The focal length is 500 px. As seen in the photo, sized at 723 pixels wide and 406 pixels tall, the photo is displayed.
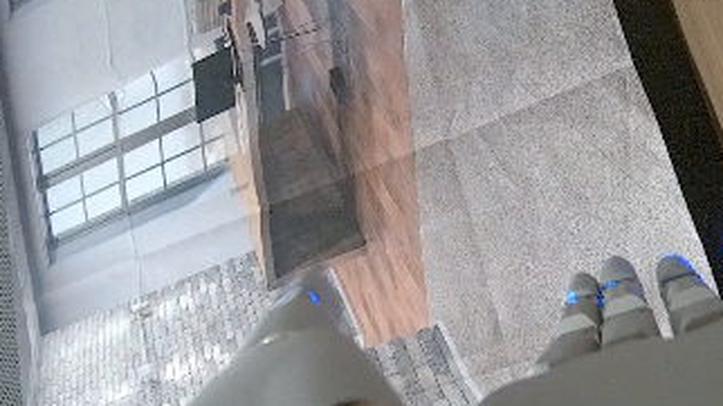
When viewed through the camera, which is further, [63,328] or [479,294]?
[63,328]

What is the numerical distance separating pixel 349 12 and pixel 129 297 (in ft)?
1.310

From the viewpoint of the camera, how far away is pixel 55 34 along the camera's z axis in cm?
82.1

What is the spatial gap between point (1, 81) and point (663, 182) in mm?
885

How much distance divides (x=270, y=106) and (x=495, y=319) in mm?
346

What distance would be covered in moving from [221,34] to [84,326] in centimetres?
36.0

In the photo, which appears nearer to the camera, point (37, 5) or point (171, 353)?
point (171, 353)

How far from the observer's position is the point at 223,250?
0.618m

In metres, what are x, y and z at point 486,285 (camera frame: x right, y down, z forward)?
(0.120, 0.073, 0.461)

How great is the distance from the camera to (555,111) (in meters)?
0.455

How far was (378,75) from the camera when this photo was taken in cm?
56.1

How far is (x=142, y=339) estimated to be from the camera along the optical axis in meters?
0.651

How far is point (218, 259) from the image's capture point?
619 millimetres

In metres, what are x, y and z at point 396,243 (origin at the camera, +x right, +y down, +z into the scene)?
(0.040, 0.038, 0.516)

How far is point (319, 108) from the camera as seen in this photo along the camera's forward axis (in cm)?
59.0

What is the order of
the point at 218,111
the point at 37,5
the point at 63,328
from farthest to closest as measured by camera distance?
the point at 37,5 > the point at 63,328 > the point at 218,111

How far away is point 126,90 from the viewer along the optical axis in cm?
73.6

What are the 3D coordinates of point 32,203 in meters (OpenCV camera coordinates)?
(-0.403, 0.002, 0.777)

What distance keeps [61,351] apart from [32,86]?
339 mm

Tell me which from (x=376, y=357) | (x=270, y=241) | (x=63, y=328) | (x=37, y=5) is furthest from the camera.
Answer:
(x=37, y=5)

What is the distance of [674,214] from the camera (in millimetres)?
384

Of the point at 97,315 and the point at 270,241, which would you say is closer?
the point at 270,241

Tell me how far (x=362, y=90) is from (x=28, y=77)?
20.20 inches
